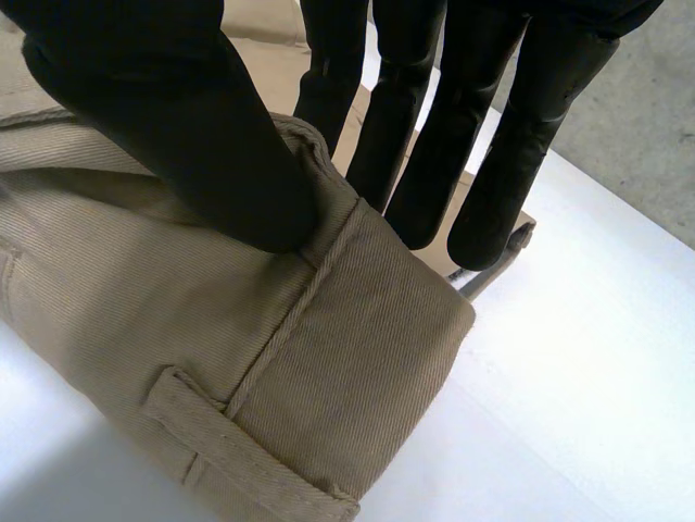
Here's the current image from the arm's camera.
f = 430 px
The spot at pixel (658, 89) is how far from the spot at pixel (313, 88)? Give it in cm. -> 60.7 centimetres
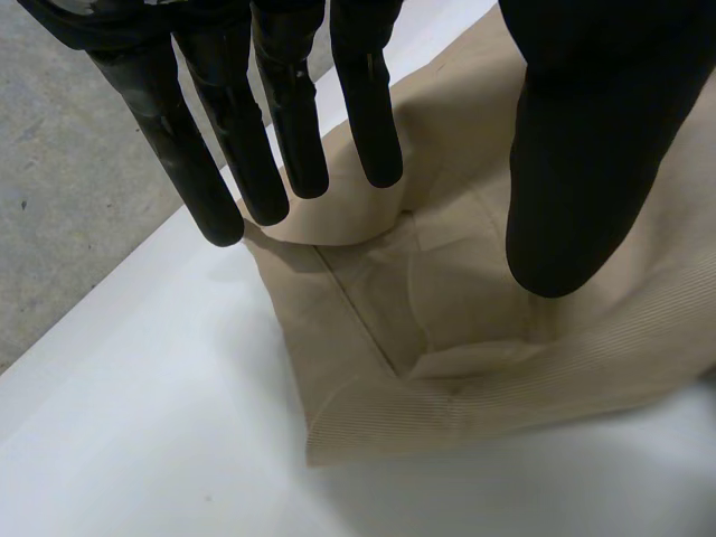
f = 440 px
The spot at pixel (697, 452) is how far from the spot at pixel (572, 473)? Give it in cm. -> 2.5 centimetres
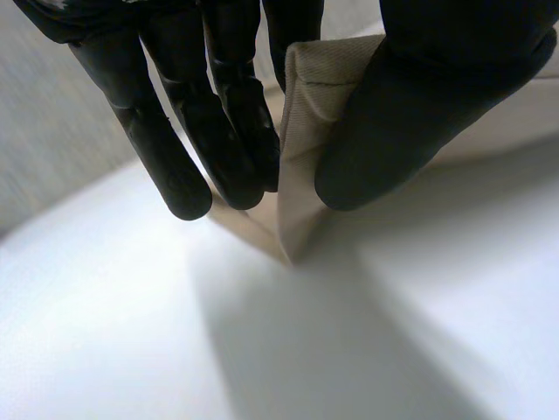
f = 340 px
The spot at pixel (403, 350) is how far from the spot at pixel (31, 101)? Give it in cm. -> 63.5 centimetres
